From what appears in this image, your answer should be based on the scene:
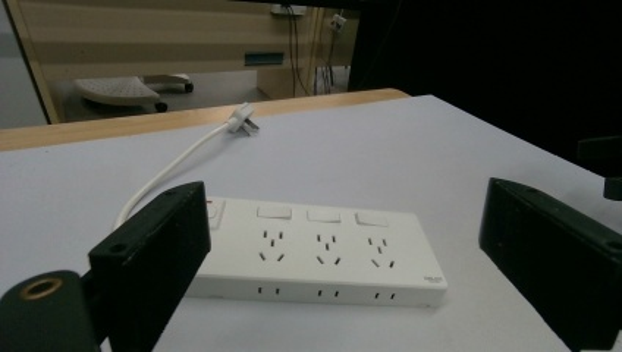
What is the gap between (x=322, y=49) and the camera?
1.62 metres

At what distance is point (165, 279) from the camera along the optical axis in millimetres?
76

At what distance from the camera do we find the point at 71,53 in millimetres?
1139

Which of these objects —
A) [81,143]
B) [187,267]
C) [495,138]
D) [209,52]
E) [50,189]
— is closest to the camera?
[187,267]

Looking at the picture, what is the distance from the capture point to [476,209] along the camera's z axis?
1.222ft

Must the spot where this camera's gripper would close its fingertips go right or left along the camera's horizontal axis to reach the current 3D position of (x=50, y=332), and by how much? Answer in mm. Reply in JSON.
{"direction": "left", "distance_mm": 49}

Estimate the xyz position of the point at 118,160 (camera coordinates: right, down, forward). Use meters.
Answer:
(-0.214, -0.017, 0.350)

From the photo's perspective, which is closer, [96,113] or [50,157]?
[50,157]

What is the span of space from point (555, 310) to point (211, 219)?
23.2cm

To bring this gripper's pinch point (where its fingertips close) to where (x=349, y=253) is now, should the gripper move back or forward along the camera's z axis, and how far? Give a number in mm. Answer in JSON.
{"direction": "forward", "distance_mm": 142}

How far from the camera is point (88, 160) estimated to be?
0.34m

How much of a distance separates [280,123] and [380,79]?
1137mm

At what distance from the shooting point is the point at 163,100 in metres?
1.82

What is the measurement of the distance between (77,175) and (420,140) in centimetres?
45.2

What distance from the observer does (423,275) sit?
248 mm

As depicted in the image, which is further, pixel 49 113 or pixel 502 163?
pixel 49 113

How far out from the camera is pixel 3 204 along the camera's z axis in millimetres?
276

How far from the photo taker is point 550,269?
0.07m

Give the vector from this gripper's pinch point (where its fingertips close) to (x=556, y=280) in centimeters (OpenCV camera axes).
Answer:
(4.7, 1.7, -4.1)

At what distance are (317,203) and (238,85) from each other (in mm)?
1991

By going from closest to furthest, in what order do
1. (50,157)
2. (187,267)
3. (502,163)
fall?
(187,267) → (50,157) → (502,163)

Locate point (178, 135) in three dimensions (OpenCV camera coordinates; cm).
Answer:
(-17.2, -5.2, 41.0)

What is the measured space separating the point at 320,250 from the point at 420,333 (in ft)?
0.31

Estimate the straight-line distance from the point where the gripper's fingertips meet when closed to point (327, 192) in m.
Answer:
0.24

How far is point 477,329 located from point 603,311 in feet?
0.70

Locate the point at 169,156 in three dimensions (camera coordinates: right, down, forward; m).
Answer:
(-0.166, -0.023, 0.371)
